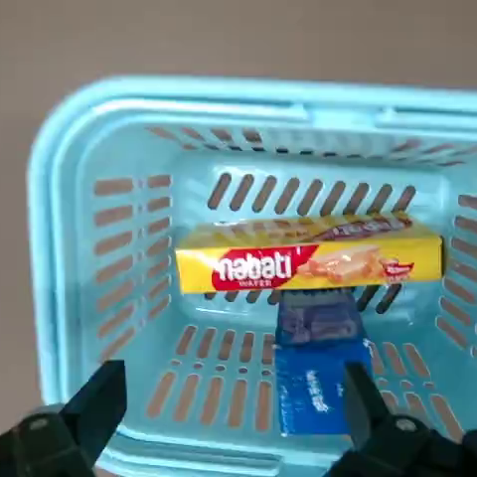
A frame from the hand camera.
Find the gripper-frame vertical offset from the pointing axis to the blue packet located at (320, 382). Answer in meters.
The gripper's vertical error to the blue packet located at (320, 382), expressed in its own frame, is 0.035 m down.
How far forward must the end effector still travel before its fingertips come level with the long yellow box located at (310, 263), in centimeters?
The gripper's remaining advance to be level with the long yellow box located at (310, 263) is 13.5 cm.
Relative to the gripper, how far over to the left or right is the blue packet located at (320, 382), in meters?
The sideways correction needed to align the end effector with the blue packet located at (320, 382) is 0.043 m right.
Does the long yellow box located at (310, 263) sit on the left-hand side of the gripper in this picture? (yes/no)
no
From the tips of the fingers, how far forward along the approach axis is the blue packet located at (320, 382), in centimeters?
The axial distance from the jaws to the blue packet located at (320, 382) is 5.9 cm.
